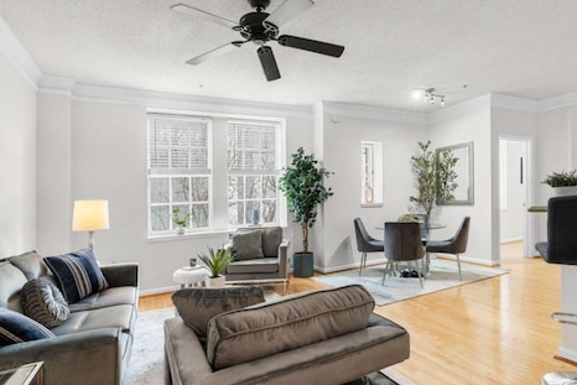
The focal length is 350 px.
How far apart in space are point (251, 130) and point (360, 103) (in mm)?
1868

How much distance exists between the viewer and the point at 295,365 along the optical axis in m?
1.10

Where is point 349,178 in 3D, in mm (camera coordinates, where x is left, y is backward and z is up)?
(-1058, -5869, 229)

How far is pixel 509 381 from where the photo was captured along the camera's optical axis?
2185mm

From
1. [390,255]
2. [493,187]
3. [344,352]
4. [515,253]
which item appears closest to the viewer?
[344,352]

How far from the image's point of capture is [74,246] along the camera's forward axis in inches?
177

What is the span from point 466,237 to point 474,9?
122 inches

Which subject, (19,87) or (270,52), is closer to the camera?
(270,52)

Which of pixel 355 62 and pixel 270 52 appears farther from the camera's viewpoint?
pixel 355 62

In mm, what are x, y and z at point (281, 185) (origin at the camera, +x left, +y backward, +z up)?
(93, -5482, 113)

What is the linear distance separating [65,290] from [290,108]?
404cm

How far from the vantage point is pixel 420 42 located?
3.40 metres

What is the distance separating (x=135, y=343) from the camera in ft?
10.0

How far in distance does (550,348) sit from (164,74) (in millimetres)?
4684

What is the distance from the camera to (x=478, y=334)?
9.64ft

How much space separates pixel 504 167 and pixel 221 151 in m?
6.75

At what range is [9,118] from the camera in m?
3.33

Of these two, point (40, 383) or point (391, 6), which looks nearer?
point (40, 383)

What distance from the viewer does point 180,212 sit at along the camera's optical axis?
517 centimetres

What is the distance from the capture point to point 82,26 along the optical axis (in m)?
3.08

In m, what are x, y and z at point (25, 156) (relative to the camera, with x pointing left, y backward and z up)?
(2.73, -3.81, 0.37)

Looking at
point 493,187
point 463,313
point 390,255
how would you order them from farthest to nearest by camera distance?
point 493,187 > point 390,255 > point 463,313

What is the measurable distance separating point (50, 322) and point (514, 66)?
5144mm
